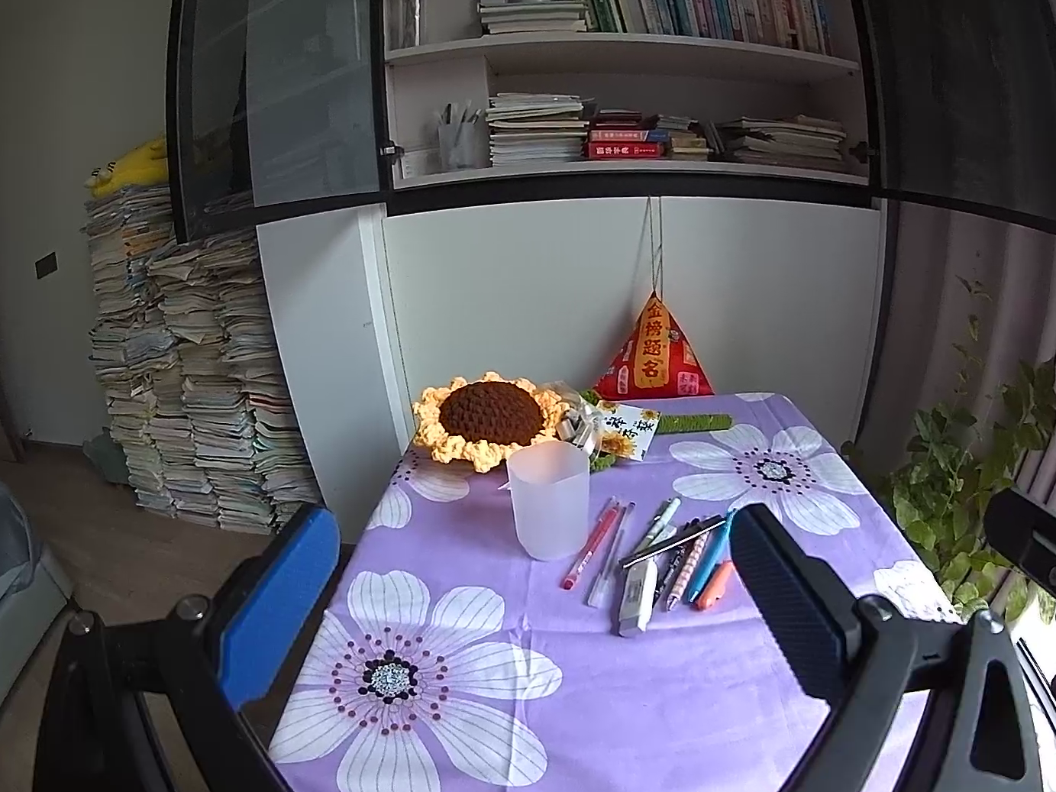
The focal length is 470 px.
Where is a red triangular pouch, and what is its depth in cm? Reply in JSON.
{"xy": [654, 351], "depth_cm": 77.8}
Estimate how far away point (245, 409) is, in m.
1.029
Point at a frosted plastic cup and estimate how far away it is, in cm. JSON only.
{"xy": [548, 499], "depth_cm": 39.5}
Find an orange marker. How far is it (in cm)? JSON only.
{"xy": [712, 586], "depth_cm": 36.1}
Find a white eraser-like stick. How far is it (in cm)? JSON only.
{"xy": [635, 596], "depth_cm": 35.6}
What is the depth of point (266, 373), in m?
0.974
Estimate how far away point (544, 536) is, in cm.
41.5
